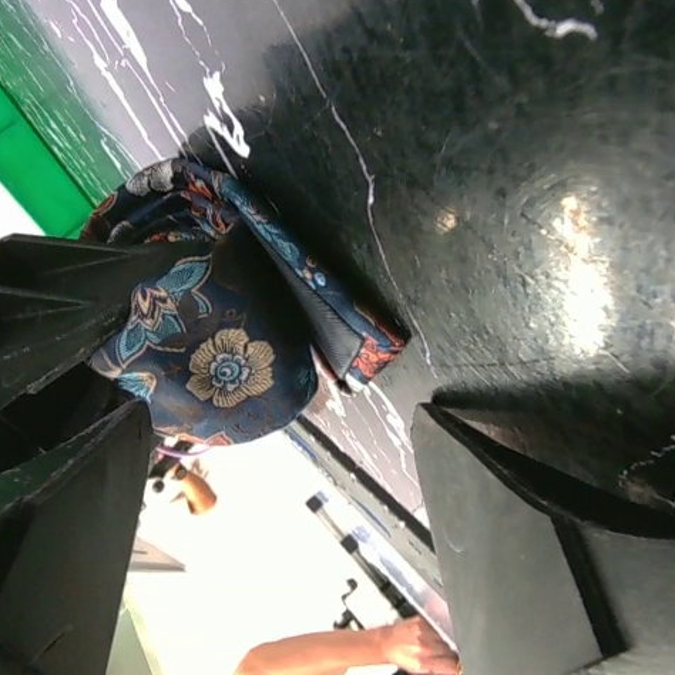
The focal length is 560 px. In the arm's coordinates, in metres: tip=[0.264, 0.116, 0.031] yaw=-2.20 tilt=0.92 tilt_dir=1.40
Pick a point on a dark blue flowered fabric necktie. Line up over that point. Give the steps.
Dark blue flowered fabric necktie: at (221, 332)
Spot straight below the gripper: (341, 362)
Error right in the image ≈ -0.026 m
Error up in the image ≈ 0.007 m
Image right, in the arm's axes = (cos(yaw), sin(yaw)) = (cos(-2.20), sin(-2.20)) = (-0.589, -0.808)
Image up, in the arm's axes = (-sin(yaw), cos(yaw)) = (0.808, -0.589)
Move = error right · image right + error up · image up = -0.026 · (-0.589, -0.808) + 0.007 · (0.808, -0.589) = (0.021, 0.017) m
Target = tip + move = (0.264, 0.116) + (0.021, 0.017) = (0.285, 0.133) m
Length of the move = √(0.021² + 0.017²) = 0.027 m
Lined up to begin with (within 0.02 m)? 0.027 ≥ 0.02, so no
